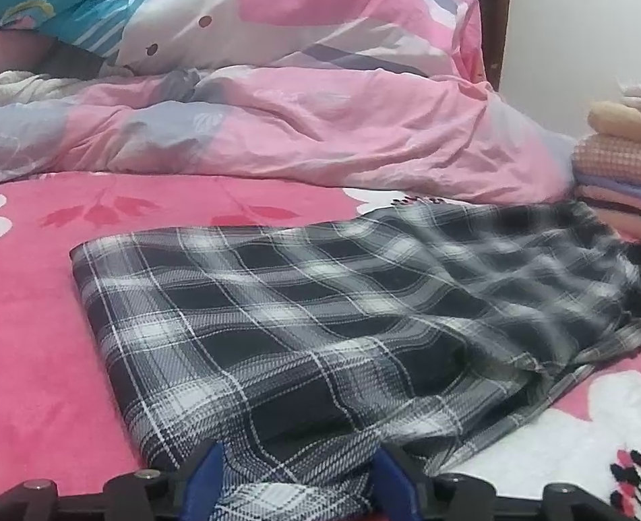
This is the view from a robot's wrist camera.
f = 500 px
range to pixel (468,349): 22 cm
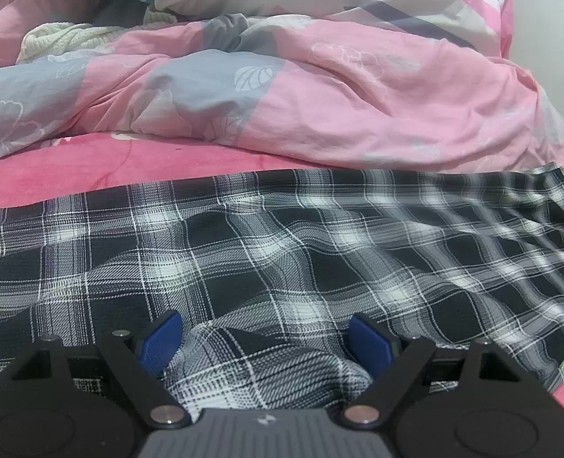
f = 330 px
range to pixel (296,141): 33 cm
